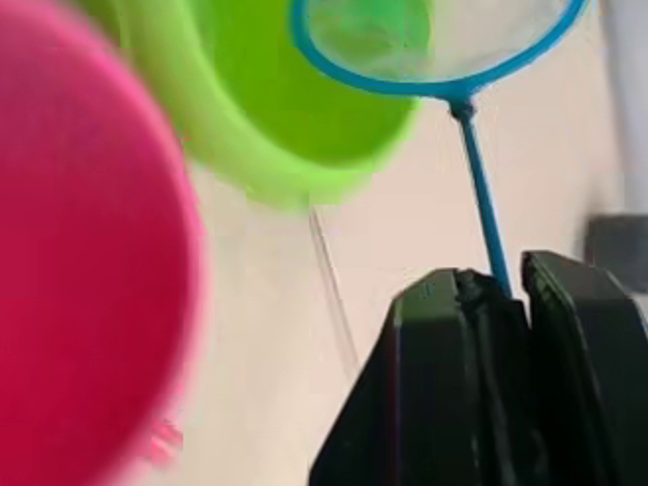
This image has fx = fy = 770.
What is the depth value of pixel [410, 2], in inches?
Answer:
7.4 in
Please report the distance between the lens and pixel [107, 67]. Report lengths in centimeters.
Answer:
16.6 cm
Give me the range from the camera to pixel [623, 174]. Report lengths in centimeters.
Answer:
67.0 cm
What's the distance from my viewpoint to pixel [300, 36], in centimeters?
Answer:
19.2 cm
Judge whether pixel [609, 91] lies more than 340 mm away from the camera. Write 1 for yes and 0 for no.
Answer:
1
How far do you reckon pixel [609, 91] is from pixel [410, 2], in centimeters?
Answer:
50.7 cm
